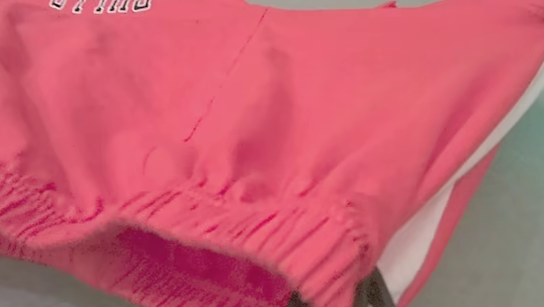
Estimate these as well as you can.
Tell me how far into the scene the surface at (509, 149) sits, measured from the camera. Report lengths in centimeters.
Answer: 28.8cm
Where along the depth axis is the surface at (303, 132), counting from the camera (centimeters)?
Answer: 19.0cm
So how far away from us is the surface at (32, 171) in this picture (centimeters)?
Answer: 16.1cm
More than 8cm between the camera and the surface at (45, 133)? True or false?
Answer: true
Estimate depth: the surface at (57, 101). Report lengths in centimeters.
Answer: 19.1cm
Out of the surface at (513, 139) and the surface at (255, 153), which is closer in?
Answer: the surface at (255, 153)
